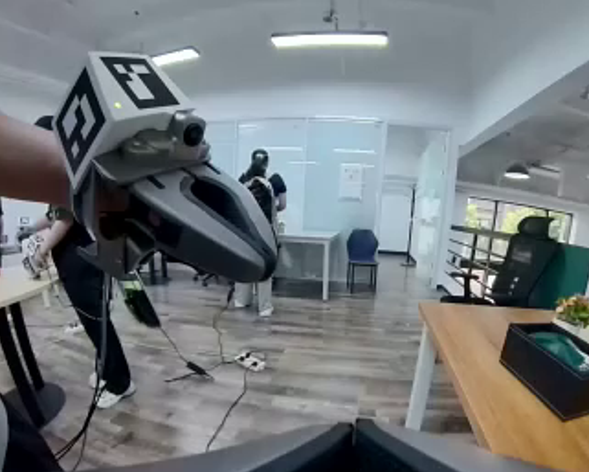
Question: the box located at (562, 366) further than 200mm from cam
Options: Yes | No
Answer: Yes

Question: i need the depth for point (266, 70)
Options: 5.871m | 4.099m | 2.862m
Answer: 4.099m

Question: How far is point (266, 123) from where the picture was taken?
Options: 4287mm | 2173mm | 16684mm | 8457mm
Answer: 4287mm

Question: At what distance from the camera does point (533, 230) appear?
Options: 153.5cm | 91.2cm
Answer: 153.5cm

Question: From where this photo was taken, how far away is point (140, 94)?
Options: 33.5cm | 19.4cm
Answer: 19.4cm

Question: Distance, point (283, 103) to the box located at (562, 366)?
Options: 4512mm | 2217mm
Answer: 4512mm

